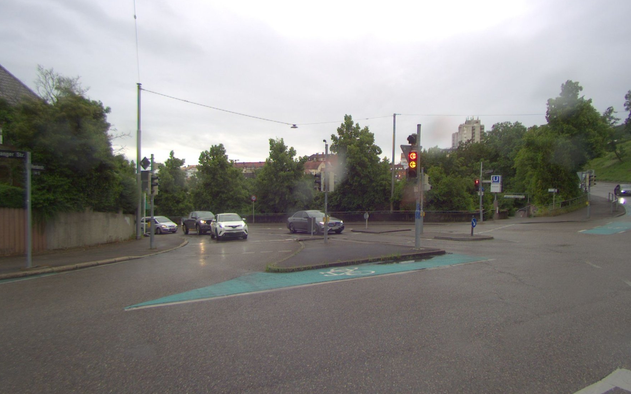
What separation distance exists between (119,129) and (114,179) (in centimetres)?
236

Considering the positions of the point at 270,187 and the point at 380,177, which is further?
the point at 270,187

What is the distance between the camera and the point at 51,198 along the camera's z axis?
42.9ft

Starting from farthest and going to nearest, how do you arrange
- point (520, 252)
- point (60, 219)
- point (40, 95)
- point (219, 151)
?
point (219, 151) > point (60, 219) > point (40, 95) > point (520, 252)

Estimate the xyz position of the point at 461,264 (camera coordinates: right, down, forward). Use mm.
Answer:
(3655, 1638, 8883)

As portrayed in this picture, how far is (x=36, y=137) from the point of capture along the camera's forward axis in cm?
1206

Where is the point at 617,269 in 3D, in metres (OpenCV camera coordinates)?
(6.80, 1.57, 8.04)

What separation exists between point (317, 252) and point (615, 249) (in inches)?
368

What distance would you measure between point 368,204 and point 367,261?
81.8 feet

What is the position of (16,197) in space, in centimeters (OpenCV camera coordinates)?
(-1047, 1, 1208)

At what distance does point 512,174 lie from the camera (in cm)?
6871

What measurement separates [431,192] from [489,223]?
23.1 feet

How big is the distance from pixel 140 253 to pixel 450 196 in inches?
976

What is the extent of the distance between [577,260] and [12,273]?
14.1 meters

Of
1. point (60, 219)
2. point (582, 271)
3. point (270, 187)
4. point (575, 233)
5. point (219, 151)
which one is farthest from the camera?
point (219, 151)

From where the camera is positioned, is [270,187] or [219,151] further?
[219,151]

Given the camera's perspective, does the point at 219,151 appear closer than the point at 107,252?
No

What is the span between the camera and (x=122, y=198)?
59.9 ft

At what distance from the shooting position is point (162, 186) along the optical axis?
48.0 metres

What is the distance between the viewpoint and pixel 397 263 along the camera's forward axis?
8995mm

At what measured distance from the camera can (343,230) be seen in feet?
71.3

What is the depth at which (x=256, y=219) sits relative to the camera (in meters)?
39.9

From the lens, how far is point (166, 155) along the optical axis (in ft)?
161
